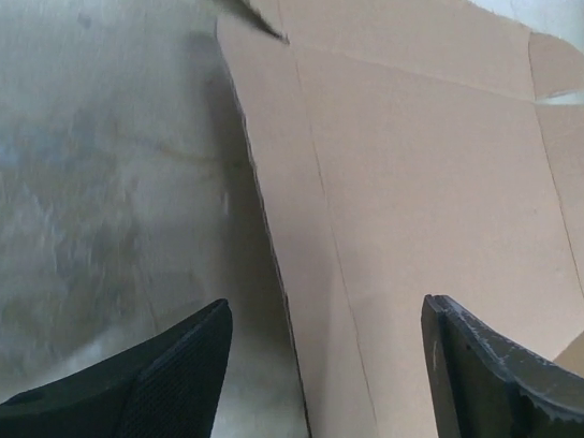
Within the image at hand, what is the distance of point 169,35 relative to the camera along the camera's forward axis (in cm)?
16.7

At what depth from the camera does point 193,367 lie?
0.113 meters

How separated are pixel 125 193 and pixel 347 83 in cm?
10.4

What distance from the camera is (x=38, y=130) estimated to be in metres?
0.144

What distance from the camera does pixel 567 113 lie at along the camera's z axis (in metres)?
0.361

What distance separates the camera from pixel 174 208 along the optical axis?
0.171 meters

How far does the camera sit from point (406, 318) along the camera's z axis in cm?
19.7

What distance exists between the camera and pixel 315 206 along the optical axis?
17.6 cm

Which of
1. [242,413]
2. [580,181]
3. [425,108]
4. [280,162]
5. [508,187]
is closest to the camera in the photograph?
[280,162]

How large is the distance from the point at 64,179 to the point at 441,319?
0.389ft

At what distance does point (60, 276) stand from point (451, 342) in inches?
4.57

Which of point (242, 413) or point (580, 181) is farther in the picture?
point (580, 181)

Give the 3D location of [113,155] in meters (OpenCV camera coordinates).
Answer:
(-0.056, -0.020, 0.157)

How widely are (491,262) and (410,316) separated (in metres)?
0.082

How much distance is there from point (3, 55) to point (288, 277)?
0.338 ft

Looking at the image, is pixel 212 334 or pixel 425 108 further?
pixel 425 108

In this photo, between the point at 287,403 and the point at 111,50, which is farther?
the point at 287,403

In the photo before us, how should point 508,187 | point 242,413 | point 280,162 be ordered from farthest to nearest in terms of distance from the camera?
point 508,187, point 242,413, point 280,162

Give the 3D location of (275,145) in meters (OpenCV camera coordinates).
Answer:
(-0.005, -0.027, 0.170)

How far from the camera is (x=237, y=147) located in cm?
18.7

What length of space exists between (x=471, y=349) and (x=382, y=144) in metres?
0.130

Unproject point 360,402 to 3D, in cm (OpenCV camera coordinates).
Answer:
(2.6, 6.9, 17.1)

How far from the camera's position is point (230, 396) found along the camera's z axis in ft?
0.615
